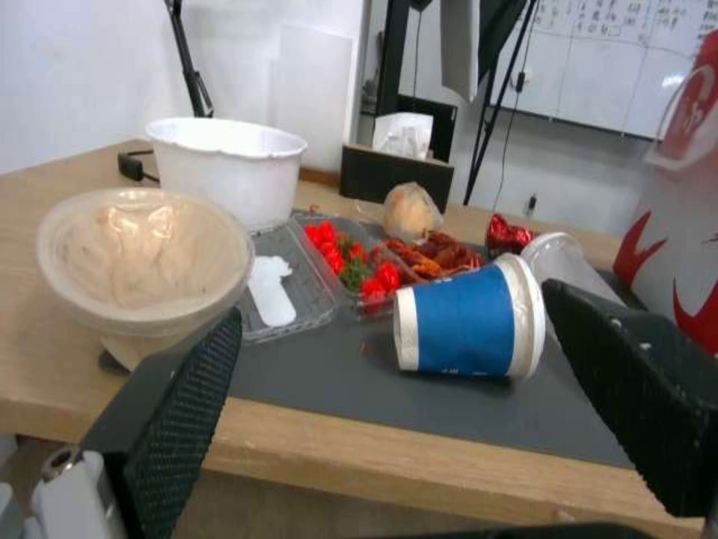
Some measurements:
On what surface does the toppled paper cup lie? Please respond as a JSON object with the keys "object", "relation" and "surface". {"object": "paper cup", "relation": "on", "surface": "dark grey mat"}
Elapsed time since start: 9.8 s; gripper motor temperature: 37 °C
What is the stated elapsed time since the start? 9.8 s
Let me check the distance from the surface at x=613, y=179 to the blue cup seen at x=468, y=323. Approximately 329.4cm.
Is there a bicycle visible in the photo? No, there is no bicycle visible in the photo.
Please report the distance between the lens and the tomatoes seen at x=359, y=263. Maybe 42.9cm.
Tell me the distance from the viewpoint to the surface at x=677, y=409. About 6.8cm.
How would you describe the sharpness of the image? Somewhat soft and grainy
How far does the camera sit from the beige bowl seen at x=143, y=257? Depth: 34.1cm.
